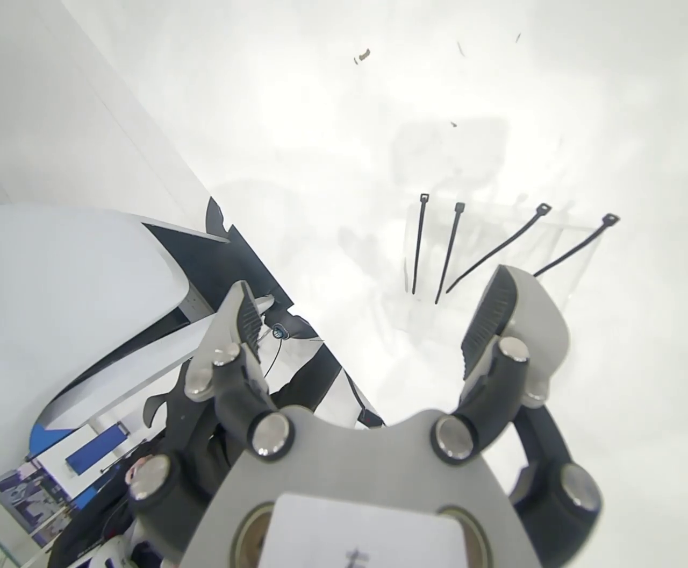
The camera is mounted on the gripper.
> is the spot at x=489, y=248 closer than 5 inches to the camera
No
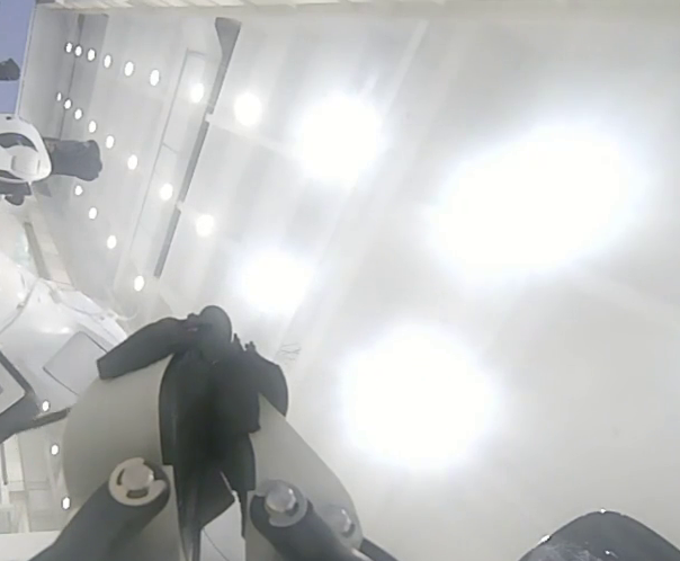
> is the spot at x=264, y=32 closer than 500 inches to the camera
Yes
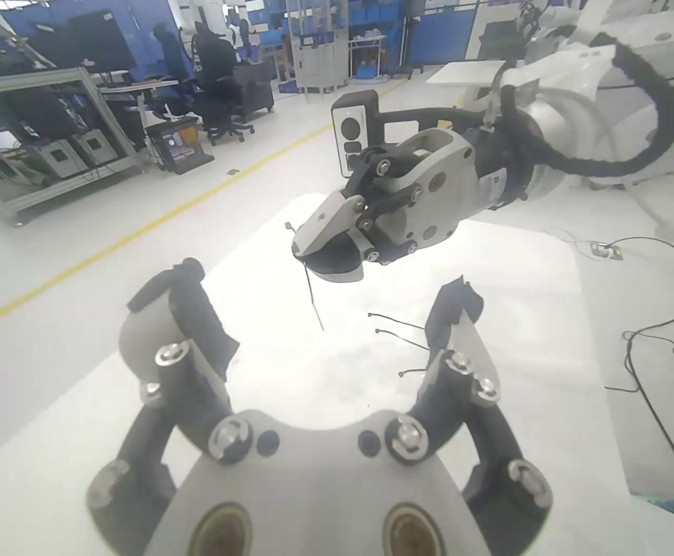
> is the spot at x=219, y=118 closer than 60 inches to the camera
No
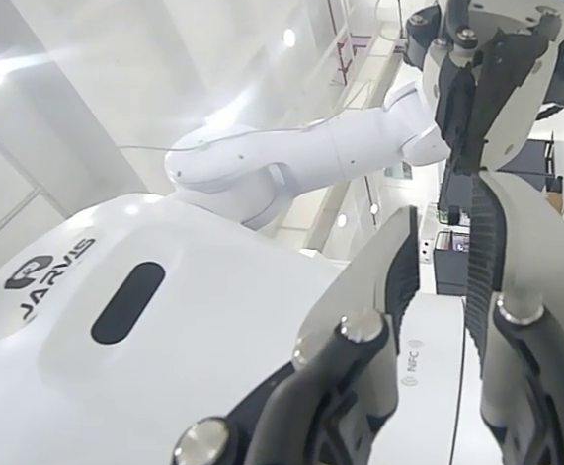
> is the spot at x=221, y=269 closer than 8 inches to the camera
No
